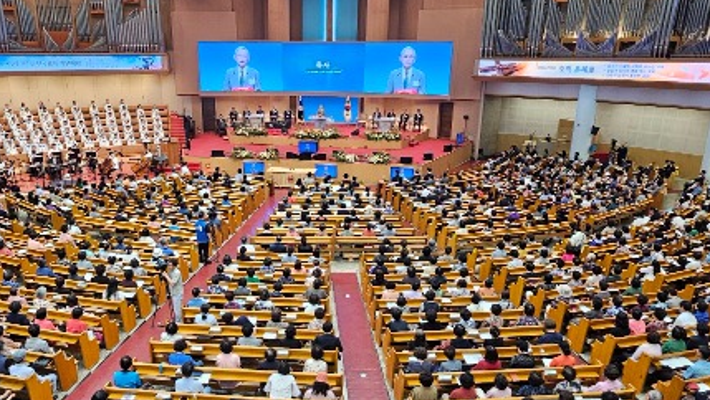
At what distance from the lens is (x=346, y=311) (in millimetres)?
12717

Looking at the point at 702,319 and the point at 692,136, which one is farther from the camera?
the point at 692,136

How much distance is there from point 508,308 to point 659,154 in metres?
20.1

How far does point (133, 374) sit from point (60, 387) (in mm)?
1891

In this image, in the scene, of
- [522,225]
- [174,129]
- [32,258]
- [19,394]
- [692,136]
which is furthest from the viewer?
[174,129]

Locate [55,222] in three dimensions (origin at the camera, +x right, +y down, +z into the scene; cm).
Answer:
(-921, 69, 1688)

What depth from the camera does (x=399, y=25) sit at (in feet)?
111

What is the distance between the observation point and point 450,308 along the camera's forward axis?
11.2 m

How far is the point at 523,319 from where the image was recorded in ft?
35.9

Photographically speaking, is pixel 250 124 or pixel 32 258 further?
pixel 250 124

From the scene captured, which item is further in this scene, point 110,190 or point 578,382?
point 110,190

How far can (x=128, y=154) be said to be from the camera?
94.1ft

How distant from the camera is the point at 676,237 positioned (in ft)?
52.3

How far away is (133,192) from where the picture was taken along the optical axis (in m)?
19.9

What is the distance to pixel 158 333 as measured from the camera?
11.3 meters

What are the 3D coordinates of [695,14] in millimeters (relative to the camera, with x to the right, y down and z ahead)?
(13008, -7101, 23473)

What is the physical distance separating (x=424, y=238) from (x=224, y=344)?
8402mm

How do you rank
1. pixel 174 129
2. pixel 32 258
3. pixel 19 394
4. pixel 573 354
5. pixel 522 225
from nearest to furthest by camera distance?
pixel 19 394
pixel 573 354
pixel 32 258
pixel 522 225
pixel 174 129

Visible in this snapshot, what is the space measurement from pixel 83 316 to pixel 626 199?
720 inches

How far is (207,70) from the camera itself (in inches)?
1276

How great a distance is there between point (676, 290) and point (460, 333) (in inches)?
237

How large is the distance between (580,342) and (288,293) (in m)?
5.66

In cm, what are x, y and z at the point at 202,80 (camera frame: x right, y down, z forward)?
(-879, -680, 3249)
